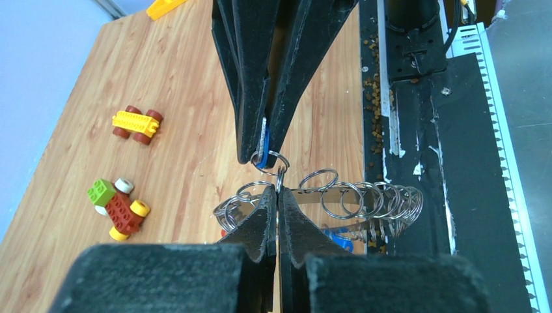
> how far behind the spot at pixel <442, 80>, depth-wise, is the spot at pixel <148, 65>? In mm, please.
266 millimeters
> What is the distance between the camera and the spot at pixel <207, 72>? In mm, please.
526 millimeters
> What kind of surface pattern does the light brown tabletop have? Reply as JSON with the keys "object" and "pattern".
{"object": "tabletop", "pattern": "wood grain"}
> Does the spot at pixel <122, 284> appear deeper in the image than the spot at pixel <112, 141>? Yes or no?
no
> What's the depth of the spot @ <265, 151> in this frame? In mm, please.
130 millimeters
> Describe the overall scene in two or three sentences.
A black robotic gripper reaches over a light wooden tabletop, near a tangle of looping silver wire. Small colourful toy pieces with wheels or rounded parts sit on the left side of the table. A dark strip with a perforated pale rail runs along the right side.
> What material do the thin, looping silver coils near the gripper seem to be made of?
Metal wire
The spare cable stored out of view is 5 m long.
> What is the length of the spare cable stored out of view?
The spare cable is 5 m long.
